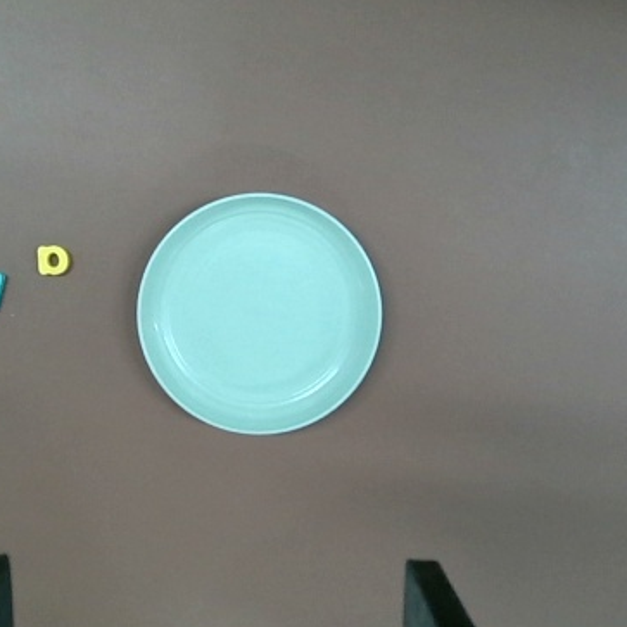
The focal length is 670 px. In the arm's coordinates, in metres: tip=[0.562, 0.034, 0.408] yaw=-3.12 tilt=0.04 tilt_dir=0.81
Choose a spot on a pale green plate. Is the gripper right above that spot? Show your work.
Pale green plate: pixel (258, 313)
Where the gripper would land: (253, 332)
Offset right in the picture: about 0.003 m
Offset up in the picture: about 0.016 m
Picture right, in the arm's axes = (cos(yaw), sin(yaw)) = (cos(-3.12), sin(-3.12)) = (-1.000, -0.022)
Picture up, in the arm's axes = (-sin(yaw), cos(yaw)) = (0.022, -1.000)
Move = offset right * picture right + offset up * picture up = 0.003 * (-1.000, -0.022) + 0.016 * (0.022, -1.000) = (-0.003, -0.016) m
Goal = tip + move = (0.562, 0.034) + (-0.003, -0.016) = (0.559, 0.018) m
Length of the move = sqrt((-0.003)^2 + (-0.016)^2) = 0.016 m
Lined up (within 0.02 m)? 0.016 < 0.02, so yes
